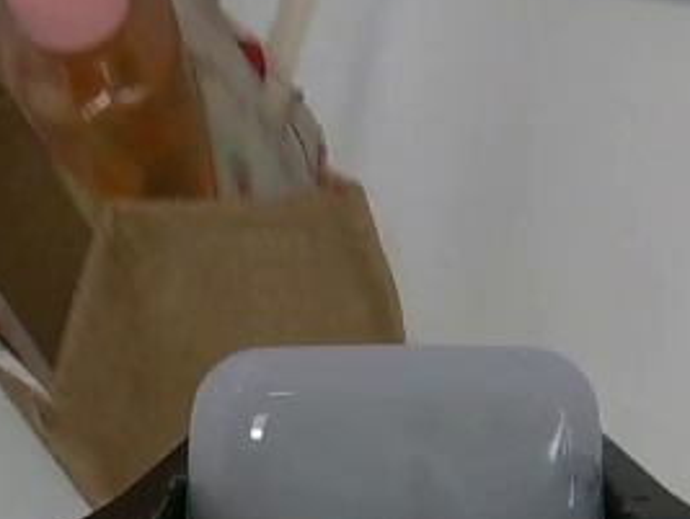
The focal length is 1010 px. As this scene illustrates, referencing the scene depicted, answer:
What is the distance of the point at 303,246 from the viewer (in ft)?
0.984

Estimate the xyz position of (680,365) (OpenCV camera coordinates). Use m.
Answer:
(0.140, 0.044, 0.410)

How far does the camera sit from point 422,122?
472 millimetres

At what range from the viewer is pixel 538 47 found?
1.593 feet

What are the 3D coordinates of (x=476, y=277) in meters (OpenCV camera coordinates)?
(0.058, 0.008, 0.436)

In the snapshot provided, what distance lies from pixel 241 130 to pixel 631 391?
0.200m

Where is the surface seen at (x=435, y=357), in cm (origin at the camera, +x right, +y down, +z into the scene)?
(1.0, 1.1, 10.9)

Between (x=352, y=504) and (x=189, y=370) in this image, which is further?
(x=189, y=370)

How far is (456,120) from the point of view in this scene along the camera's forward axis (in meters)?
0.472

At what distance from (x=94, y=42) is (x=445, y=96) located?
219 mm

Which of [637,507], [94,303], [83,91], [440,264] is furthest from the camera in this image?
[440,264]

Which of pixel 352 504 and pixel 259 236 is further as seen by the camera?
pixel 259 236

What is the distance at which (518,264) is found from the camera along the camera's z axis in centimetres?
43.7

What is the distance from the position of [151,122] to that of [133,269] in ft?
0.157

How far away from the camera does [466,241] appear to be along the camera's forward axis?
1.456 feet

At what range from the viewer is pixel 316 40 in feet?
1.635

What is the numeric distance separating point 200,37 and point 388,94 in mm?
178

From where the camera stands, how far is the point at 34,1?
0.927 ft

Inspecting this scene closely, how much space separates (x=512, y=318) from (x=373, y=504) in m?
0.329

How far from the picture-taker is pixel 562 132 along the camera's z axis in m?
0.464

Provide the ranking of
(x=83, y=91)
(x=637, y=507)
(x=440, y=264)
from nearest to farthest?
(x=637, y=507)
(x=83, y=91)
(x=440, y=264)

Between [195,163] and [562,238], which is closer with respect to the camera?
[195,163]

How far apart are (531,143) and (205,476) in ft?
1.224
